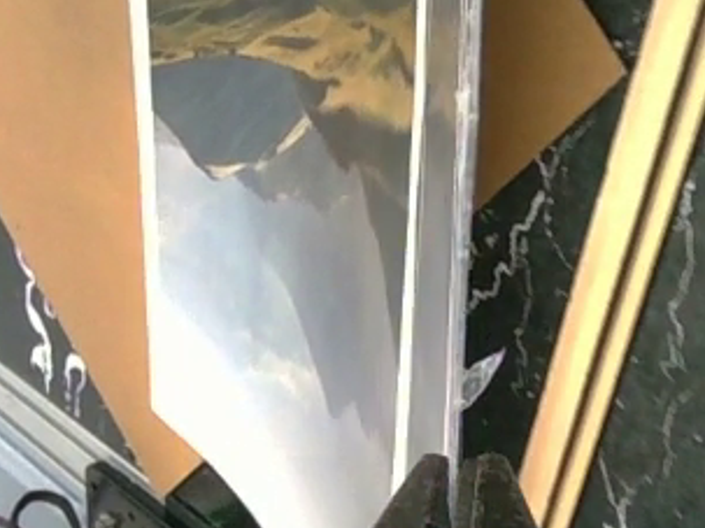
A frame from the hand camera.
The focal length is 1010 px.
Query: I'd like to know how much farther point [531, 491] is than point [671, 203] from where the camera is. Use centimetres. No need to be exact. Spell it out.
Result: Five centimetres
Query: Give me the range from the camera to point [657, 15]. Use centimetres. No need to be exact. Spell it out.
Result: Thirty centimetres
Query: Figure out whether point [73, 261] or point [492, 496] is nearer the camera.
Result: Point [492, 496]
Query: What's nearer the camera in this picture, point [482, 147] or point [29, 450]?
Result: Point [482, 147]
Query: What's the straight distance from point [657, 15] over to point [531, 491], in centimetres? No need to be exact. Spell it out.
Result: Eighteen centimetres
